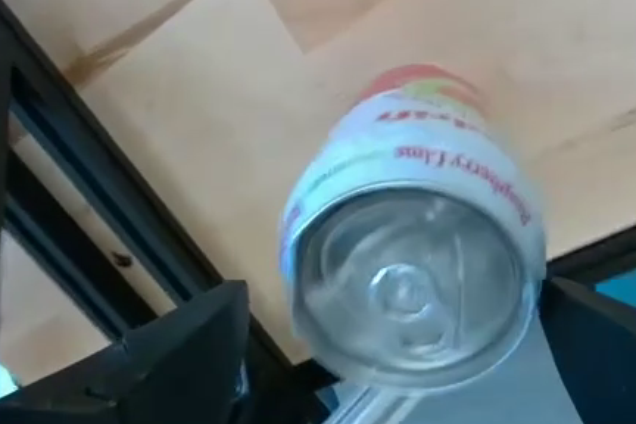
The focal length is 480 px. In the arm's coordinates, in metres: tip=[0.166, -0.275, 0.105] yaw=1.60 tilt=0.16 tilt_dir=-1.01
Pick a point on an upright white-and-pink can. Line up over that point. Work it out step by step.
Upright white-and-pink can: at (412, 245)
Where the gripper would land: (399, 302)
Offset right in the picture ≈ 0.002 m
Offset up in the picture ≈ 0.016 m
Picture right, in the arm's axes = (cos(yaw), sin(yaw)) = (cos(1.60), sin(1.60)) = (-0.029, 1.000)
Picture up, in the arm's axes = (-sin(yaw), cos(yaw)) = (-1.000, -0.029)
Move = offset right * picture right + offset up * picture up = 0.002 * (-0.029, 1.000) + 0.016 * (-1.000, -0.029) = (-0.016, 0.002) m
Target = tip + move = (0.166, -0.275) + (-0.016, 0.002) = (0.150, -0.273) m
Distance to move = sqrt((-0.016)^2 + 0.002^2) = 0.016 m
Lined up before the move (within 0.02 m)? 0.016 < 0.02, so yes
